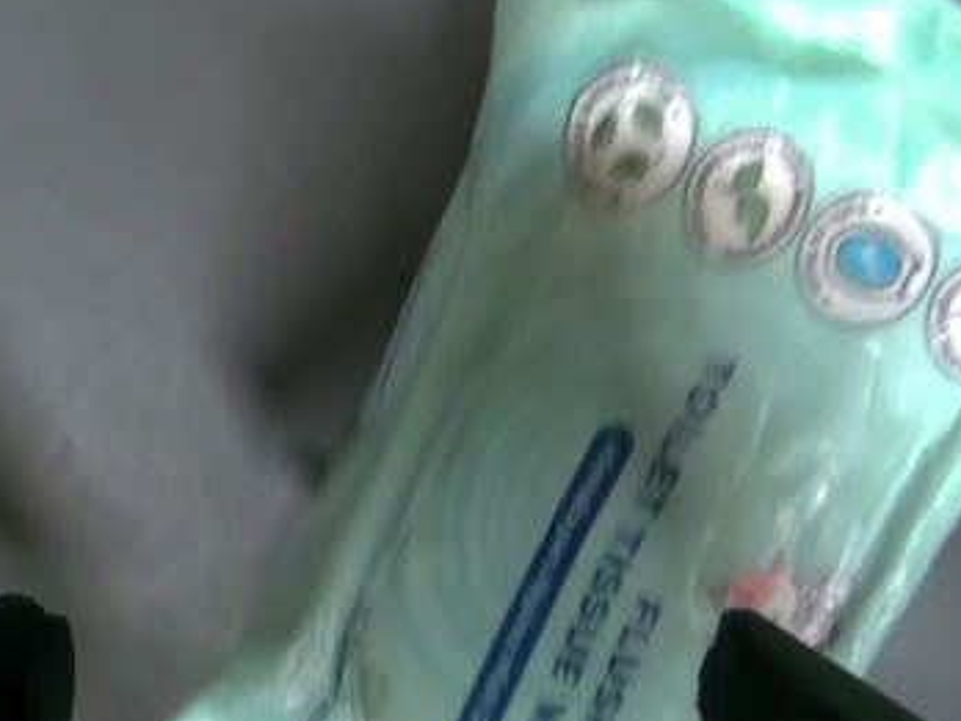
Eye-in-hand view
> Compute the depth of the light teal packet located at [807, 208] in camera coordinates. Measure in millimetres. Just the number.
93
> How far is the light teal packet located at [807, 208] laterally from where the fingertips are, in millimetres? Just the number. Positive means right.
45
> Say whether I should move up or down, in my camera's view, to point at the light teal packet located at [807, 208].
up
